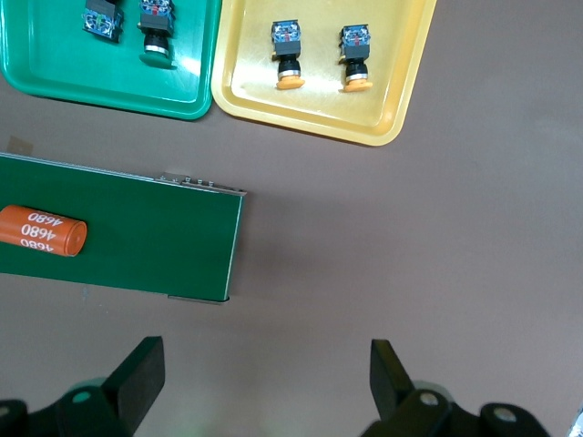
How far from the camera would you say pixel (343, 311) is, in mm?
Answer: 586 mm
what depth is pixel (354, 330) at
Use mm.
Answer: 597 mm
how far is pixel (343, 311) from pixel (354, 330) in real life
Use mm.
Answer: 41 mm
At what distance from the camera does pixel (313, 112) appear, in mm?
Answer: 500 mm
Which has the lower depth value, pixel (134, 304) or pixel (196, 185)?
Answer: Pixel (196, 185)
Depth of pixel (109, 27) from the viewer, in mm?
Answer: 425 mm
